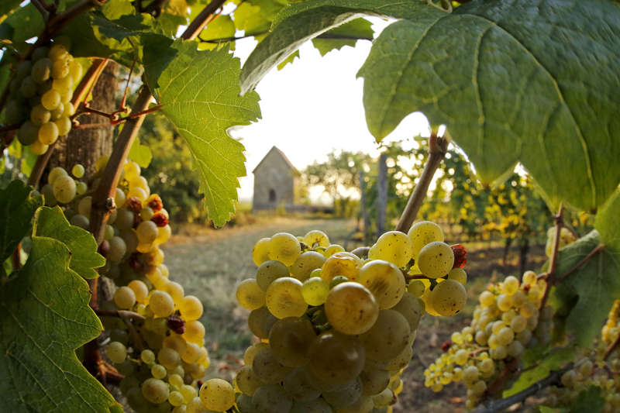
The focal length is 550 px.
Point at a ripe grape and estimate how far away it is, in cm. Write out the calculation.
Position in the image: (435, 259)
Opposite edges: (422, 273), (449, 246)
Apparent span = √((449 - 422)² + (273 - 246)²) = 38 px
Actual span ≈ 1.4 cm
Depth = focal length · actual span / apparent span = 550 · 1.4 / 38 = 20.3 cm
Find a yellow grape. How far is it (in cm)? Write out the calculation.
Position in the image: (351, 308)
Opposite edges: (329, 291), (373, 325)
Apparent span = √((373 - 329)² + (325 - 291)²) = 56 px
Actual span ≈ 1.8 cm
Depth = focal length · actual span / apparent span = 550 · 1.8 / 56 = 17.7 cm
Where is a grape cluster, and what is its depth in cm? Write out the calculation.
Position in the image: (142, 292)
Opposite edges: (98, 162), (181, 411)
Apparent span = √((181 - 98)² + (411 - 162)²) = 262 px
Actual span ≈ 13.9 cm
Depth = focal length · actual span / apparent span = 550 · 13.9 / 262 = 29.2 cm
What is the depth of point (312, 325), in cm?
20.7
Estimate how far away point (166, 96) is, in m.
0.265
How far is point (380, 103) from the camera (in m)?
0.161
